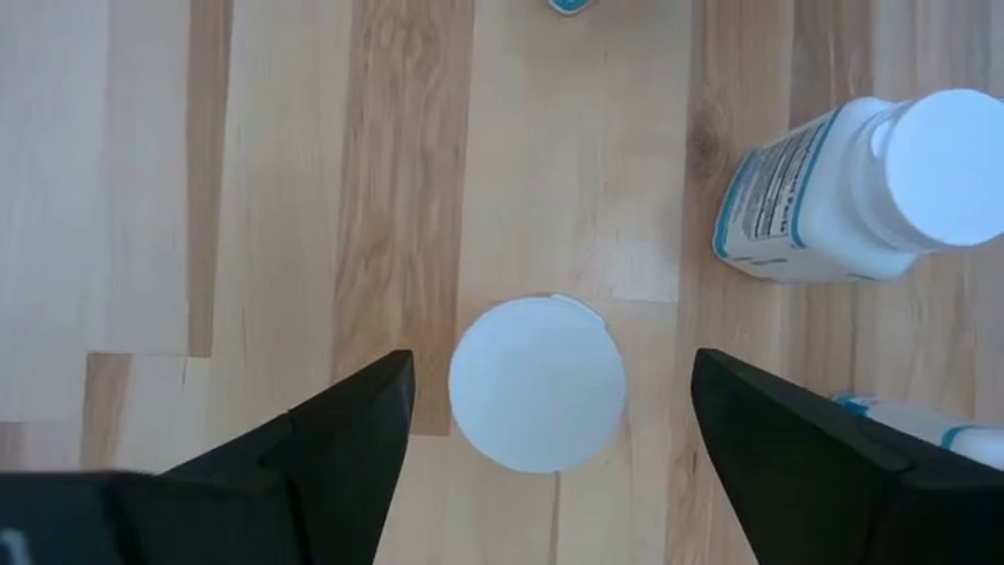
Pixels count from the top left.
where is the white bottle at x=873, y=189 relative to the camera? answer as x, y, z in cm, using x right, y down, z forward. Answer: (9.1, -2.5, 12.7)
